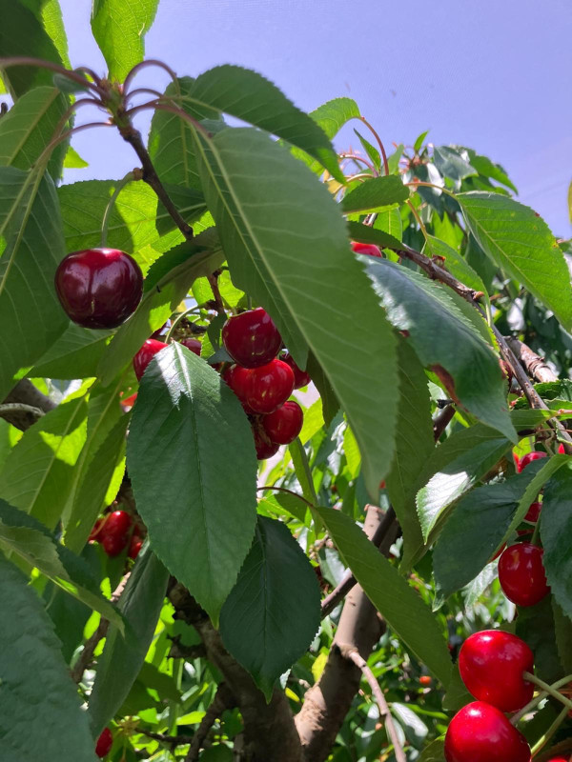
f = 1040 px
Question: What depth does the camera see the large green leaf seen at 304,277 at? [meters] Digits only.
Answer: 0.278

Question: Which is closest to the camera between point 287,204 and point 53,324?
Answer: point 287,204

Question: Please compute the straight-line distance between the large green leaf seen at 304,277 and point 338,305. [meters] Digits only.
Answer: 0.013

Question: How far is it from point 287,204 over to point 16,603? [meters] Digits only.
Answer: 0.128

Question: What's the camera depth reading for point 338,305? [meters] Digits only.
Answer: 0.272

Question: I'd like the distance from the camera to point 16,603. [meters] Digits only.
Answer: 0.269

